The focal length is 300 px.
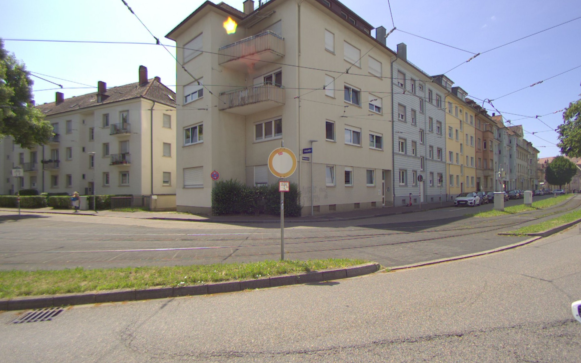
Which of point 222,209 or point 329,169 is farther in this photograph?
point 329,169

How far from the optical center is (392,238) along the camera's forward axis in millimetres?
9926

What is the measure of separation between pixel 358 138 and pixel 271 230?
1479 centimetres

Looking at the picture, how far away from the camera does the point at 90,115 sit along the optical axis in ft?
109

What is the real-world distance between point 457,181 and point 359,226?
3566cm

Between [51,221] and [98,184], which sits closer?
[51,221]

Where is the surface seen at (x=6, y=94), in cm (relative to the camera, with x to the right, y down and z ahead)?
(-1830, -541, 1969)

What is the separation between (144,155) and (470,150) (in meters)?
46.1

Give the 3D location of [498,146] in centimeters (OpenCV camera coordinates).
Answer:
(4190, -681, 6079)

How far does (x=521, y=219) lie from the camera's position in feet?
50.5

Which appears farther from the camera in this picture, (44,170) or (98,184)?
(44,170)

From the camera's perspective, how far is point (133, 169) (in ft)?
96.0

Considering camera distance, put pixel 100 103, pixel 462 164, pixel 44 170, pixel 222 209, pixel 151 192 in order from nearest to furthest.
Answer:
pixel 222 209 → pixel 151 192 → pixel 100 103 → pixel 44 170 → pixel 462 164

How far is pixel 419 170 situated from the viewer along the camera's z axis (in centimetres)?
3274

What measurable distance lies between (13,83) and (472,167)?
55.4 m

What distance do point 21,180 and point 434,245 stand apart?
4784 centimetres

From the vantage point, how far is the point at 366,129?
24839 millimetres

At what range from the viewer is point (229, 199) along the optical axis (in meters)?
19.5

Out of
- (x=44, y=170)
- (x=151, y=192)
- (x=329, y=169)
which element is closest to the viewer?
(x=329, y=169)

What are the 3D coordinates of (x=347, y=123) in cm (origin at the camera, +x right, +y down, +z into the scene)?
(433, -424, 2297)

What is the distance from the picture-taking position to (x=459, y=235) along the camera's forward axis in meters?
10.2

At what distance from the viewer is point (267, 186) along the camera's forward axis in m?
19.1

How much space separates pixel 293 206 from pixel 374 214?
5.80 m
